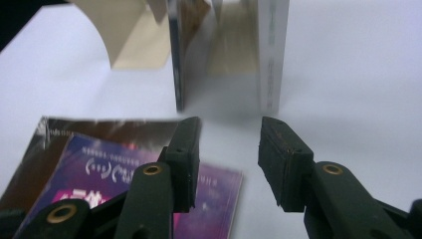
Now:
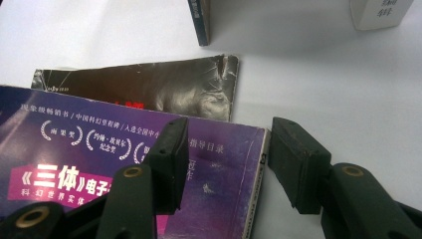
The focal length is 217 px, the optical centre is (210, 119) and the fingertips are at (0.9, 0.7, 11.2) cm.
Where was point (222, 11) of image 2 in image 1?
[193, 90]
